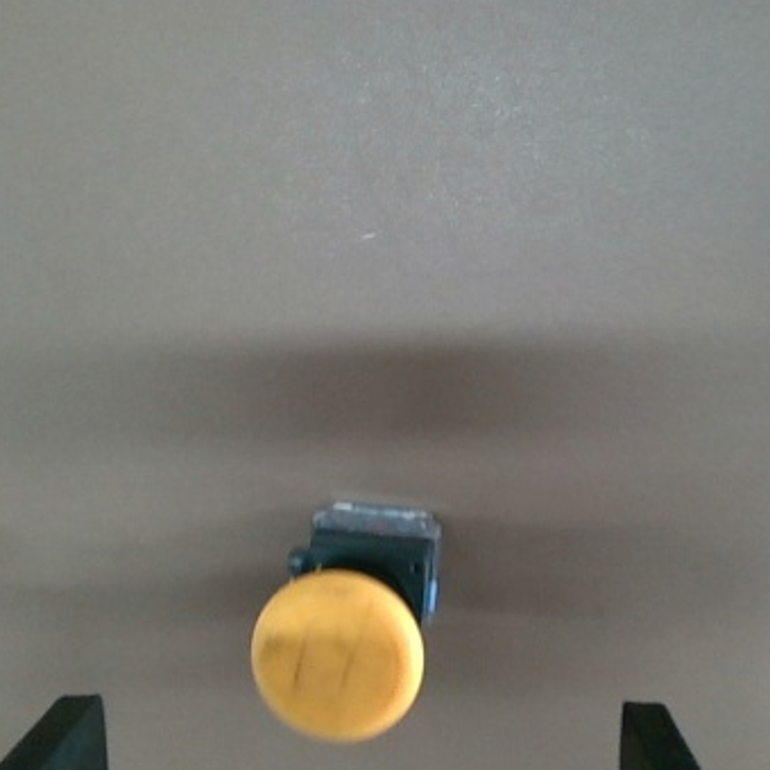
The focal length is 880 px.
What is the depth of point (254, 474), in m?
0.268
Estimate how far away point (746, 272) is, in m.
0.256
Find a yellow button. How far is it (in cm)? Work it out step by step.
Location: (336, 639)
Opposite edges: (252, 656), (422, 656)
Size in the image = 422 - 252 = 170 px
True size ~ 3.8 cm
Distance = focal length * true size / size in the image = 880 * 3.8 / 170 = 19.7 cm
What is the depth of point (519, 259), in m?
0.256
